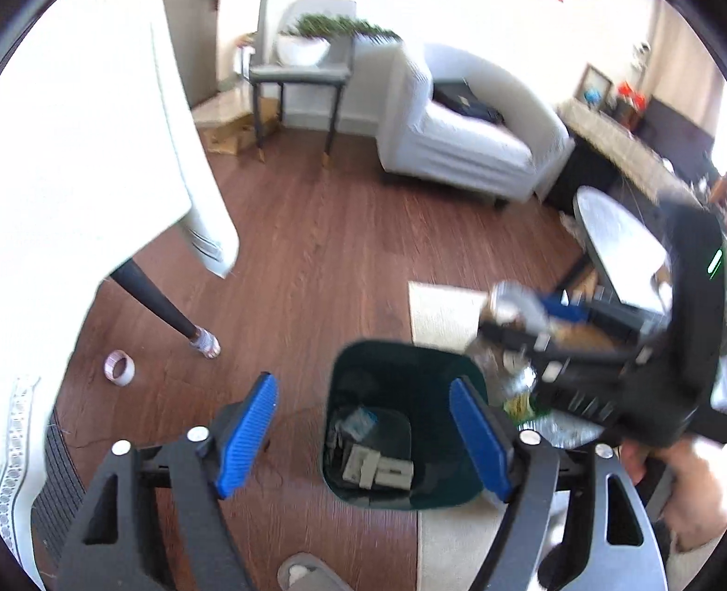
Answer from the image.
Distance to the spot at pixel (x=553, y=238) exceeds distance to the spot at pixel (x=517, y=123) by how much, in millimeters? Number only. 239
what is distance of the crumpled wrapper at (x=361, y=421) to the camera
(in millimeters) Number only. 549
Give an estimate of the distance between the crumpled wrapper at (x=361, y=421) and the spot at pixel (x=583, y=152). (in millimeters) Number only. 1720
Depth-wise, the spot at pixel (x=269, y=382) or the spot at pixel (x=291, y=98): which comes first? spot at pixel (x=269, y=382)
